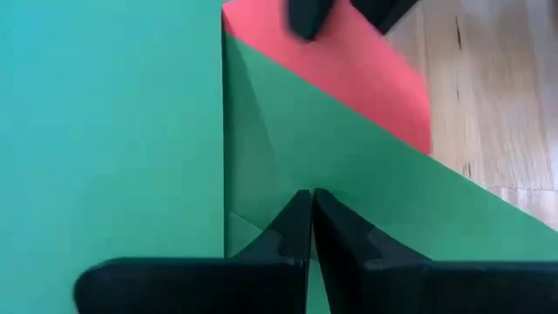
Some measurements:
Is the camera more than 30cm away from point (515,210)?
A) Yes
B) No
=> B
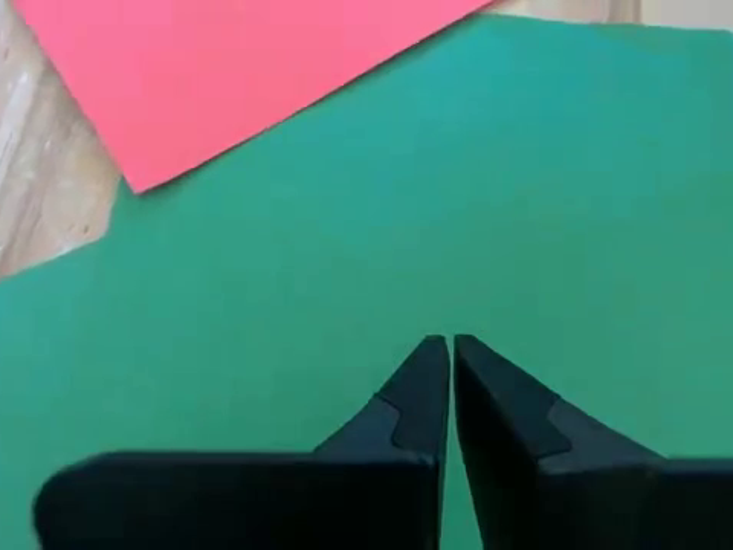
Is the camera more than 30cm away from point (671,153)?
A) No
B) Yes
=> A
